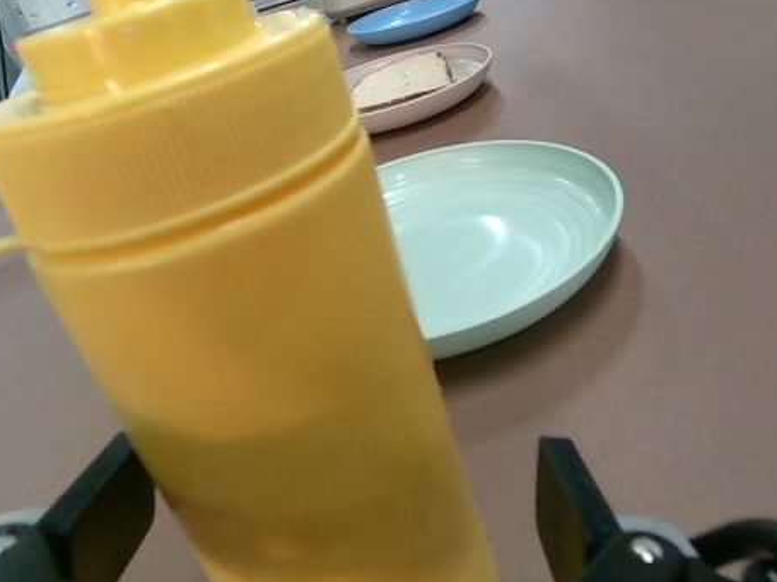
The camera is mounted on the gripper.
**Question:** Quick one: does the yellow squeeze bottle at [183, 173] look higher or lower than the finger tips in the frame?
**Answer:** The yellow squeeze bottle at [183, 173] is higher in the frame.

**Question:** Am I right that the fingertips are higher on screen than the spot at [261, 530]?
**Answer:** Yes.

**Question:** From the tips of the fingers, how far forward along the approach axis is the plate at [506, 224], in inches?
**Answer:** Estimated 7.9in.

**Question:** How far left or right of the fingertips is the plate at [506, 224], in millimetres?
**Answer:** For the plate at [506, 224]: 73mm to the right.

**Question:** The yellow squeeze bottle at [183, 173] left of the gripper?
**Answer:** yes

